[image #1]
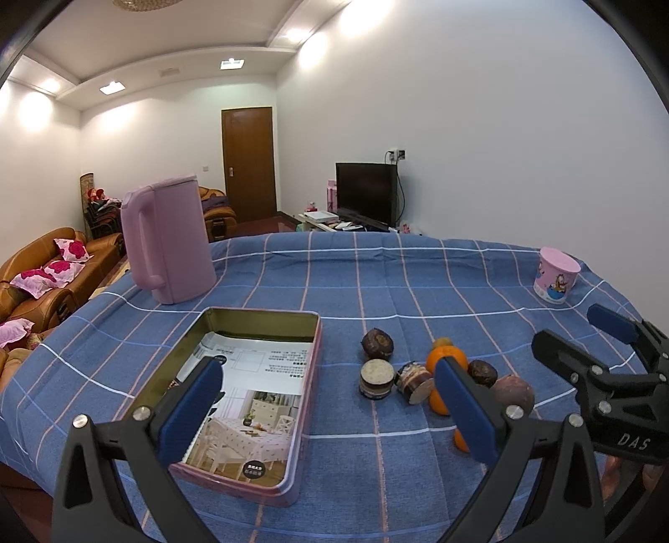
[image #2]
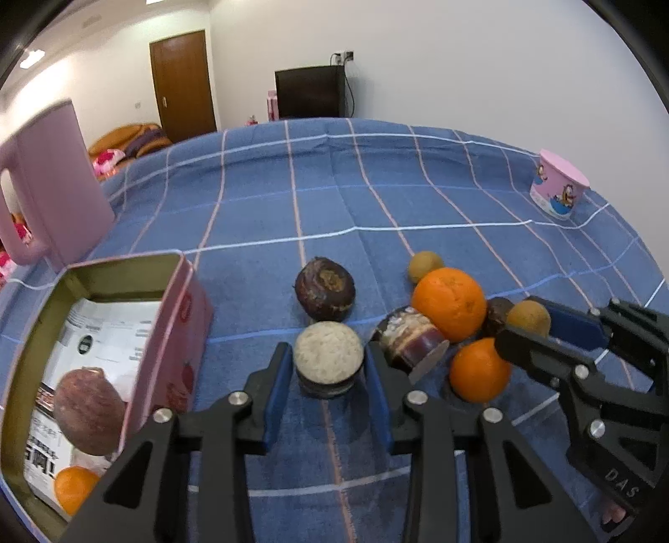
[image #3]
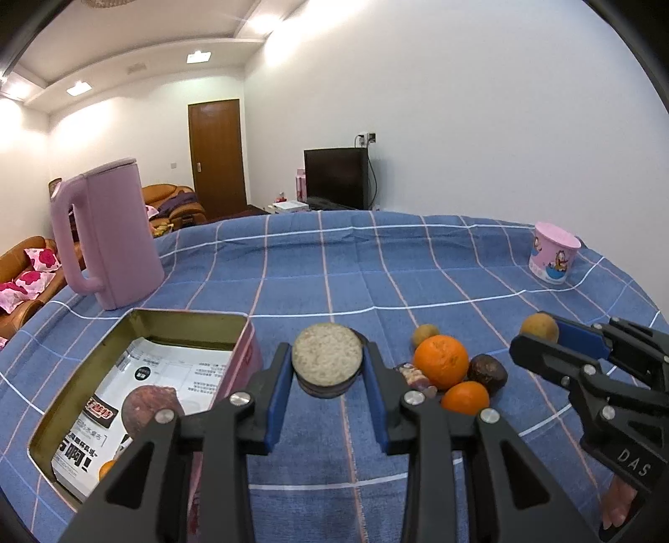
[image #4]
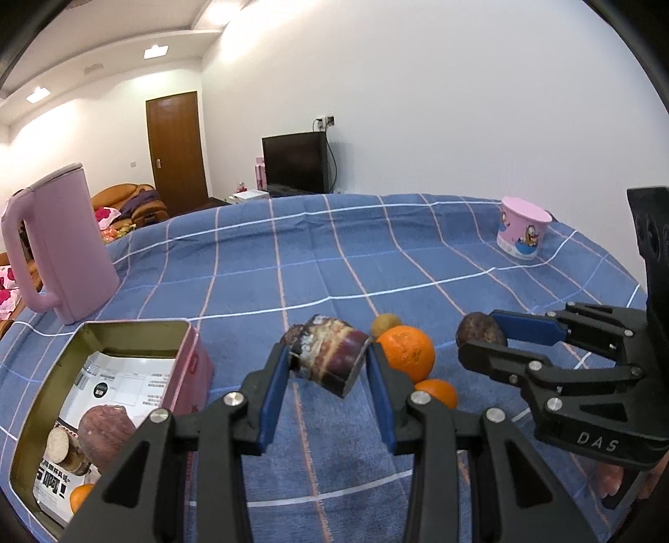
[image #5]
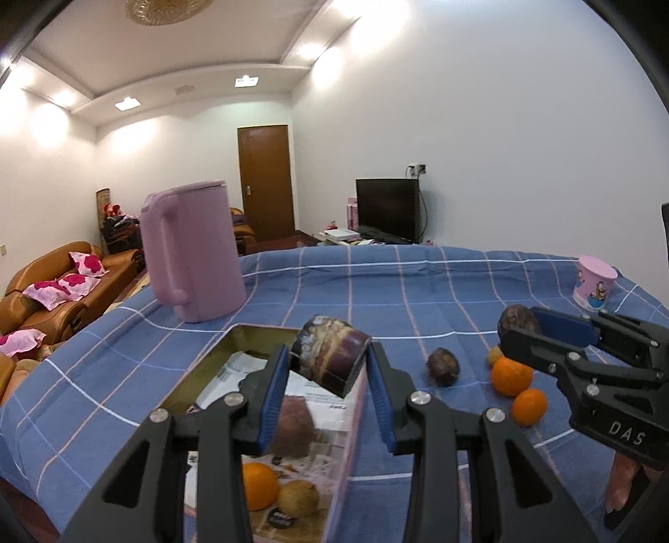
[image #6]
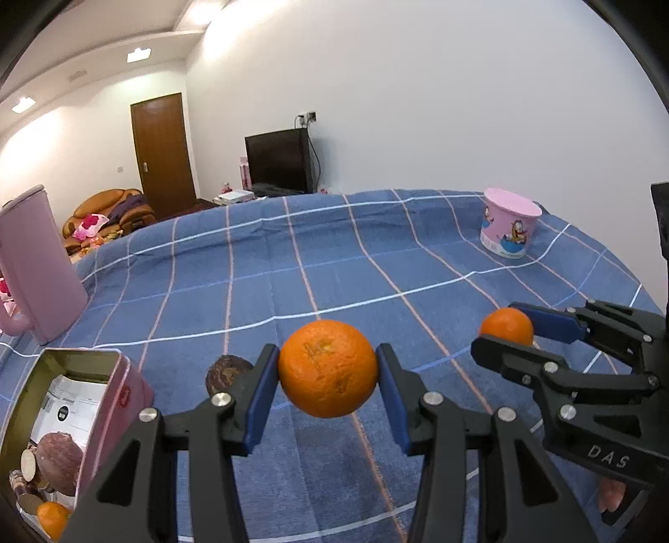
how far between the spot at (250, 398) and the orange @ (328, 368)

3.3 cm

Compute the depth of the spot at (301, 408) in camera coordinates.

10.2 cm

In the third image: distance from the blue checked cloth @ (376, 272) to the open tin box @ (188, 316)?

25.5 cm

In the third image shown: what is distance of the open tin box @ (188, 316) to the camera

21.0 cm

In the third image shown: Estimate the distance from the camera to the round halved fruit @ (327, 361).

10.9 cm

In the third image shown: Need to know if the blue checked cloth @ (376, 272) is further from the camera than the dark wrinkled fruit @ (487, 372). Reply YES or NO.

YES

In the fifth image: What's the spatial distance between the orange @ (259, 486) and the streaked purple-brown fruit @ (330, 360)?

9.9 cm

